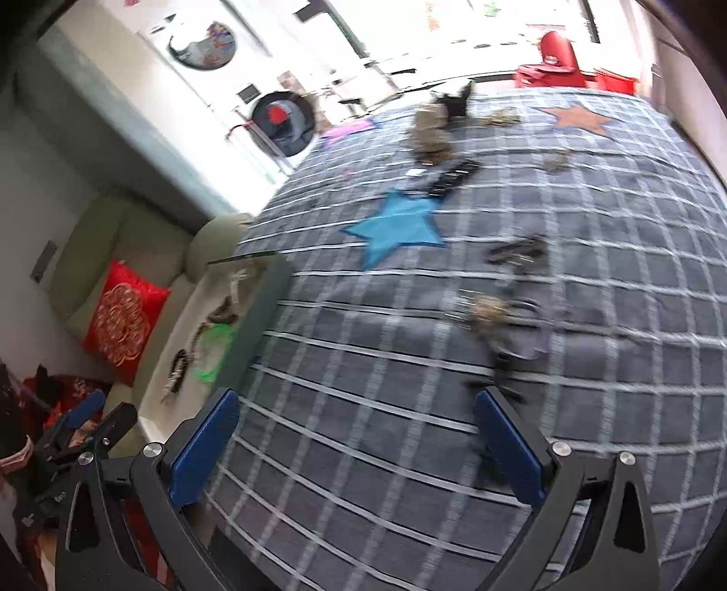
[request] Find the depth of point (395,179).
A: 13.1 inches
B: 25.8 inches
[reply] A
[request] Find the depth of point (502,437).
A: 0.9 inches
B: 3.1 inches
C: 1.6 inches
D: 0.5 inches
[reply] B
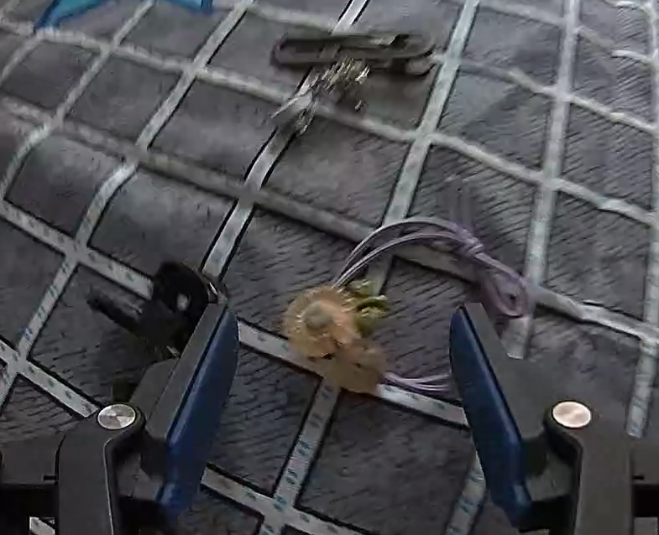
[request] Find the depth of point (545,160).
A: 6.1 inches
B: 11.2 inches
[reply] A
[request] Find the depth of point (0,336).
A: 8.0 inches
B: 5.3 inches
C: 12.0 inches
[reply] B
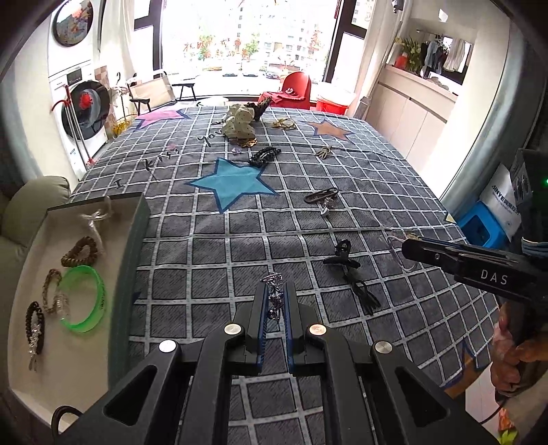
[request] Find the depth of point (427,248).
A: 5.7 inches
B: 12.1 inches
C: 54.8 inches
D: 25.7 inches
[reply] A
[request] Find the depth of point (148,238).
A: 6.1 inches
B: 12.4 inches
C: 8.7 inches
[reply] C
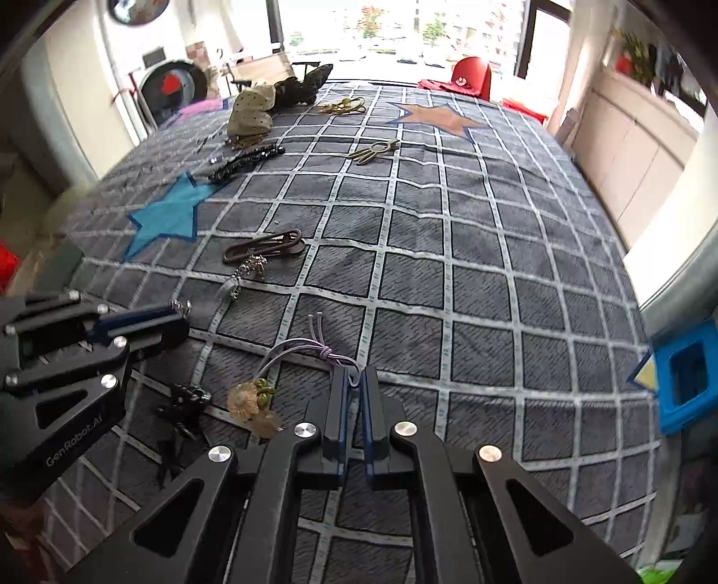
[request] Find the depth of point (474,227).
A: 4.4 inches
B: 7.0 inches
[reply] B
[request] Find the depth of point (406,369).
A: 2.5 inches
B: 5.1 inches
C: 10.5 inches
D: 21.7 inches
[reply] B
